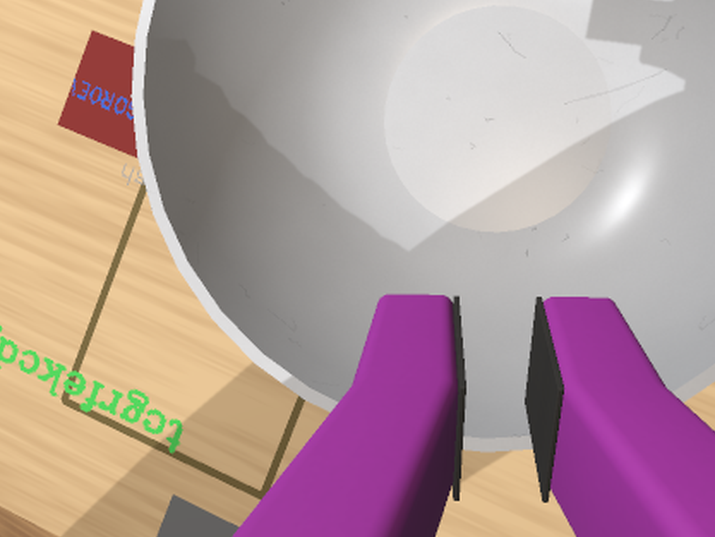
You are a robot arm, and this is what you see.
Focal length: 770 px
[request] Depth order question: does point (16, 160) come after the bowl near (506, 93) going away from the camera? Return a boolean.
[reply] True
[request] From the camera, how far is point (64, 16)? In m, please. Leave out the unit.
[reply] 0.259
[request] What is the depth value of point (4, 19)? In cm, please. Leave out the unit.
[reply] 26.4
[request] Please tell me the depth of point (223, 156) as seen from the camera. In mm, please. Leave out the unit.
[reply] 209
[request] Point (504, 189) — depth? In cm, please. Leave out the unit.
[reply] 22.2
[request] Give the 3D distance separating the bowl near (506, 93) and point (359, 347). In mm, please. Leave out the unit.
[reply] 86
